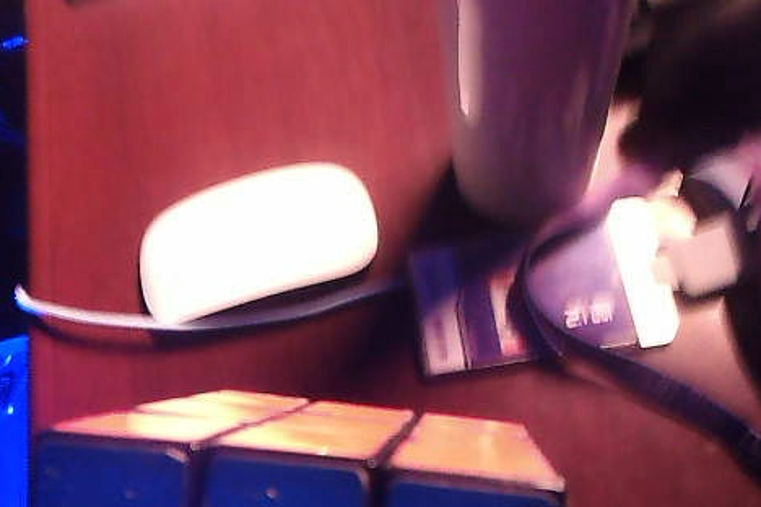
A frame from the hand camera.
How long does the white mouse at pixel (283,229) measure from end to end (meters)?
It's about 0.114 m long.
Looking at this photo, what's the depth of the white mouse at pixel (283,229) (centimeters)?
34.2 cm, roughly.
